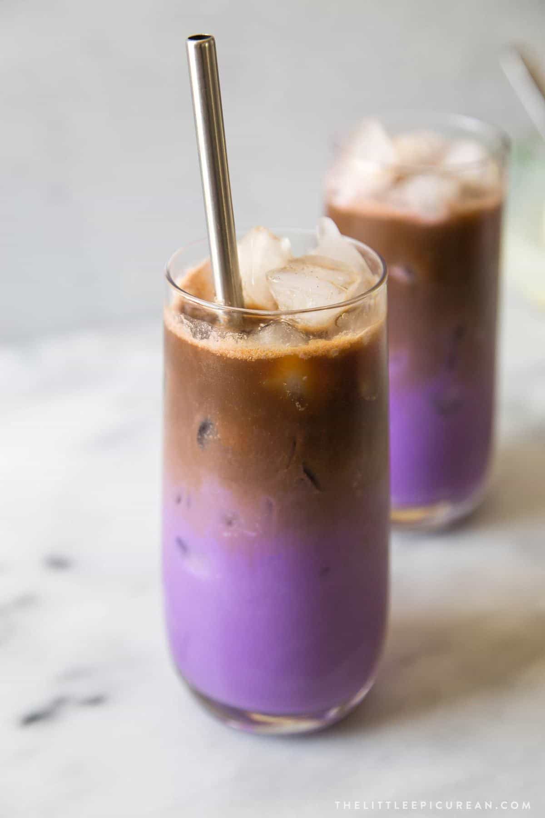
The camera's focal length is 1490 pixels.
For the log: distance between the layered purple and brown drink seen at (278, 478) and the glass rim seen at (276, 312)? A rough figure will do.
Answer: 53 millimetres
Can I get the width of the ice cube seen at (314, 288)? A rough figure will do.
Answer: 28 millimetres
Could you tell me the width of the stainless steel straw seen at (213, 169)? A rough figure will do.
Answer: 7 millimetres
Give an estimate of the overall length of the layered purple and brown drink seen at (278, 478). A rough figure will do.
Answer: 157 millimetres
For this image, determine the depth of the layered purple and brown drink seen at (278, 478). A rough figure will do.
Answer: 456 millimetres
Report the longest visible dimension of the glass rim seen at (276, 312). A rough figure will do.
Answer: 66 millimetres
